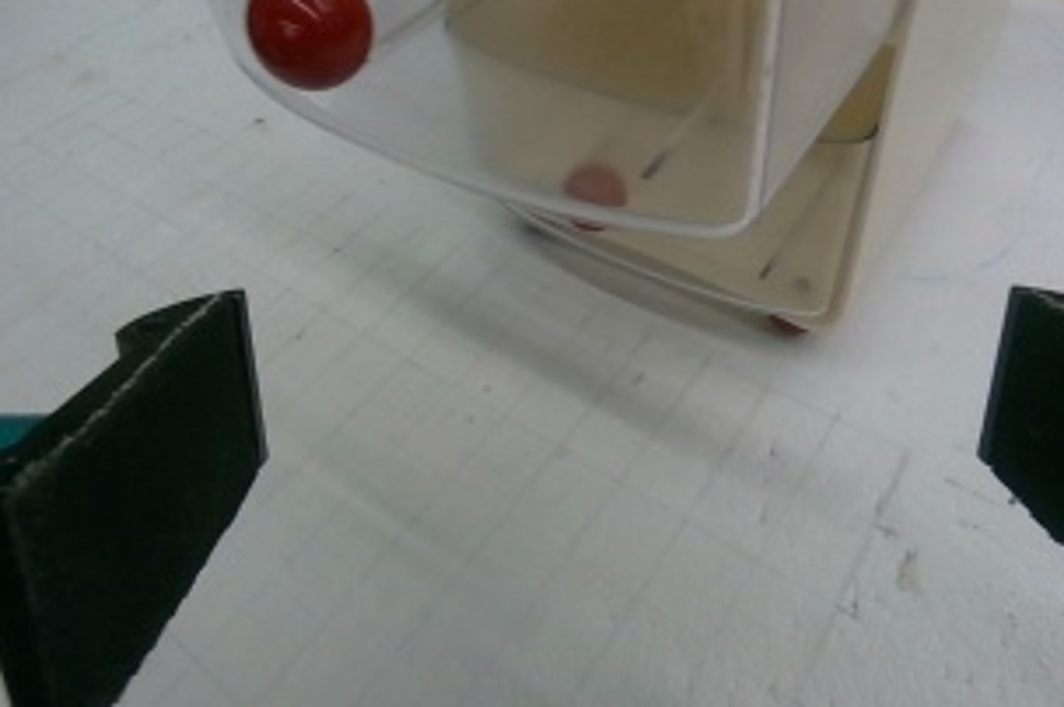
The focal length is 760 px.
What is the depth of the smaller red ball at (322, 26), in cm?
10.3
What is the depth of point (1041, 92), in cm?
29.7
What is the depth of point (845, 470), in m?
0.195
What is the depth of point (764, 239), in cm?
20.0
